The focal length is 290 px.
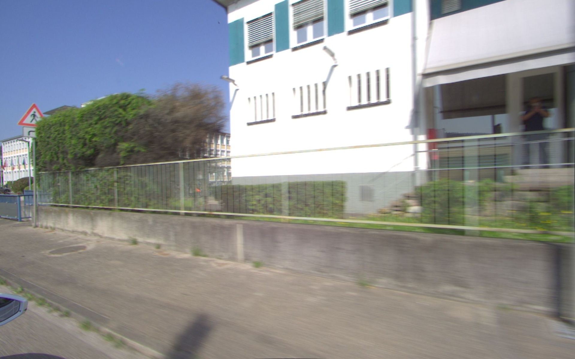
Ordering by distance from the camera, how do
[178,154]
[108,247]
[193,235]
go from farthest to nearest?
[108,247] > [178,154] > [193,235]

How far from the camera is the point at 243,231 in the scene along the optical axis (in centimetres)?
489

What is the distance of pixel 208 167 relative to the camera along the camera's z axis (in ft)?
22.4

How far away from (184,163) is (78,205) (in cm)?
387

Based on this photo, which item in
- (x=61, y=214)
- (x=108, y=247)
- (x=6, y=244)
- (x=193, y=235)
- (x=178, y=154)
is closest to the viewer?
(x=193, y=235)

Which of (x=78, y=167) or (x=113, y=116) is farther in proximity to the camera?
(x=78, y=167)

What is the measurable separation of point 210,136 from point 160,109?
124 centimetres

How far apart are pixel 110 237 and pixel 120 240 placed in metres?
0.49

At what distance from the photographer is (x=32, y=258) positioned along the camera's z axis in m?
5.86

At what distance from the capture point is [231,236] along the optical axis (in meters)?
5.02

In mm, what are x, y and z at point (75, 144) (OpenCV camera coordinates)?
(-5566, -1029, 7719)

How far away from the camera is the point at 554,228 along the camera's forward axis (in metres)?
4.82

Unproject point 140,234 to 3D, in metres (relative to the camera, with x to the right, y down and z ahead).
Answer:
(-3.30, 1.06, 6.57)

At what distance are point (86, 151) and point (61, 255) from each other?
2747 millimetres

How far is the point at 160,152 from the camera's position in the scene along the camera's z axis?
6.80 metres

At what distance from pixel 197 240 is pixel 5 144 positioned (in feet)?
309

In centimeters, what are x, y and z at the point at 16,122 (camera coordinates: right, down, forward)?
(-847, -186, 918)

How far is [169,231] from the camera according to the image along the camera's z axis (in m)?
5.98

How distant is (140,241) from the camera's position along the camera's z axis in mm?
6532

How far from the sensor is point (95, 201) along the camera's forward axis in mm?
8132

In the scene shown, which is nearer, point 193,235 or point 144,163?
point 193,235

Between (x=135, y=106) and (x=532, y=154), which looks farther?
(x=532, y=154)

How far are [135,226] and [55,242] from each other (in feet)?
8.12
